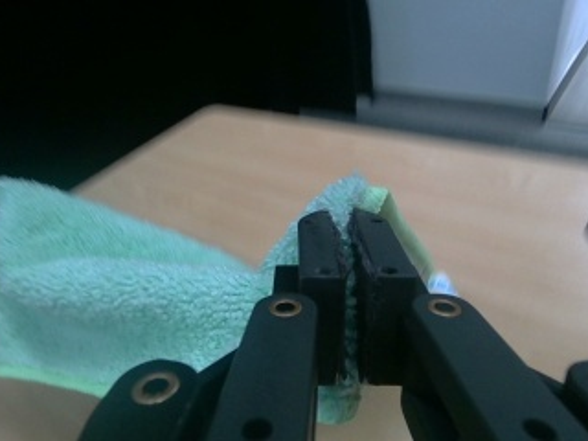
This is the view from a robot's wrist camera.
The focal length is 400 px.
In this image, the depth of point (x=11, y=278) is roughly 17 cm.
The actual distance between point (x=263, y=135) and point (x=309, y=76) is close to 116 cm.
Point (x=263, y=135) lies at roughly 53 cm from the camera.
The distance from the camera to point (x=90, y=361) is 17 cm.
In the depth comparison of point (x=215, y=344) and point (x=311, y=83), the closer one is point (x=215, y=344).
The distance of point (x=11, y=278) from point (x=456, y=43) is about 172 cm.
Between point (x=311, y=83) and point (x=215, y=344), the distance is 158 cm.
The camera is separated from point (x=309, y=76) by 158 cm.
